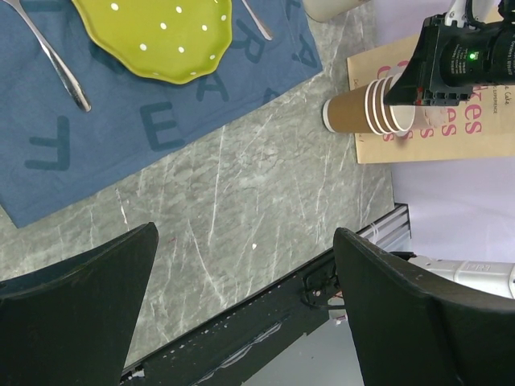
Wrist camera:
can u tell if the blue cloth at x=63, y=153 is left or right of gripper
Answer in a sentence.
Relative to my fingers, the blue cloth is on my left.
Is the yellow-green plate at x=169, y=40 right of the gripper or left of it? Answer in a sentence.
In the photo, the yellow-green plate is found to the left of the gripper.
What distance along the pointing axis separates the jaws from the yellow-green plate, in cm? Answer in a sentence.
The yellow-green plate lies ahead of the gripper tips, along the gripper axis, by 30.1 centimetres.
